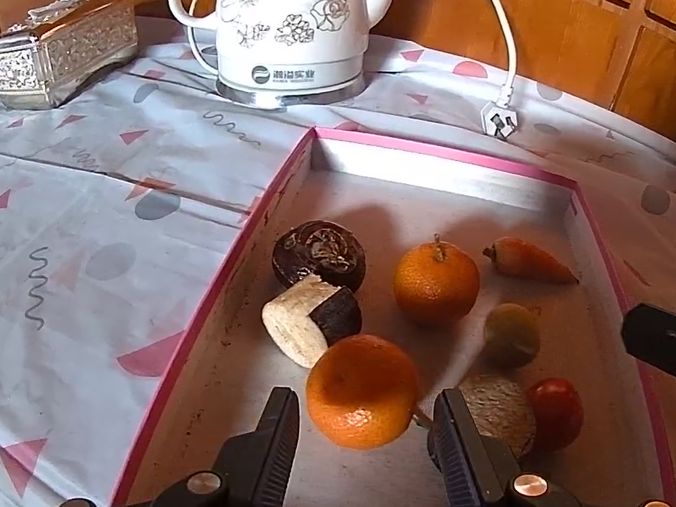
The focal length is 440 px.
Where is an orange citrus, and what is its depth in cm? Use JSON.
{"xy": [365, 383], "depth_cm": 14.5}
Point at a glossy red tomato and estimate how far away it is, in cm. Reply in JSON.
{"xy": [556, 405], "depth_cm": 15.7}
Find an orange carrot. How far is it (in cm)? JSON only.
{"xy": [513, 257], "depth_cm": 23.0}
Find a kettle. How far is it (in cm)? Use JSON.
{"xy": [297, 6], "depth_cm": 31.7}
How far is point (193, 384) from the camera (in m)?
0.160
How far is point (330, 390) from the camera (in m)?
0.146
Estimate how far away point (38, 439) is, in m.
0.140
